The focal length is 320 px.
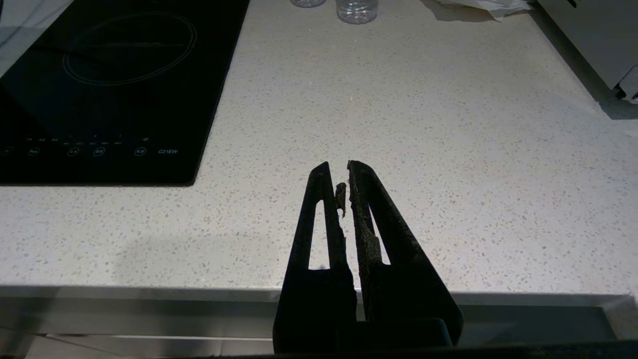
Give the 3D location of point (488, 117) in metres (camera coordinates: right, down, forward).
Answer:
(0.197, -0.075, 0.371)

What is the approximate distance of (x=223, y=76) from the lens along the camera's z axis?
42.1 cm

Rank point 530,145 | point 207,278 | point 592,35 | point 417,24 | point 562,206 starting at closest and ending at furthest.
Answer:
point 207,278, point 562,206, point 530,145, point 592,35, point 417,24

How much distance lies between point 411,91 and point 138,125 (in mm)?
330

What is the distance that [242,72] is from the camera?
1.411 ft

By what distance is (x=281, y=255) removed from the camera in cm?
28.0

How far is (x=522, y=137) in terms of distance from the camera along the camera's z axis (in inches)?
13.91

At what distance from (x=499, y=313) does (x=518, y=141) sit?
0.183 metres

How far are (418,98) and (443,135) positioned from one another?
65 mm

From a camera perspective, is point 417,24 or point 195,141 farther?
point 417,24

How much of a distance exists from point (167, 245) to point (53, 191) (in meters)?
0.148

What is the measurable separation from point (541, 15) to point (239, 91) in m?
0.480

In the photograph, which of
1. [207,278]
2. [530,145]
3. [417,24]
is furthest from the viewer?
[417,24]

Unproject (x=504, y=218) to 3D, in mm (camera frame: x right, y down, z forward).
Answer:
(174, 34, 298)

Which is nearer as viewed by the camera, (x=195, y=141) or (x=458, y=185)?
(x=458, y=185)

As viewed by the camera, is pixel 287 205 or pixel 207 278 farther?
pixel 287 205

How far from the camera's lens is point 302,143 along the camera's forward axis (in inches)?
13.87

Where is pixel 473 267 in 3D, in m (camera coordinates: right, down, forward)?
(0.132, 0.073, 0.272)

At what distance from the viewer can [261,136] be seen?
14.15 inches

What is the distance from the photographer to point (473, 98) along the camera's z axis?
39.0 cm

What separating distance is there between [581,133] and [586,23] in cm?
15.3

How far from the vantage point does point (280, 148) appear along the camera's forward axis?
0.349 meters

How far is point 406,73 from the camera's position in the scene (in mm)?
421
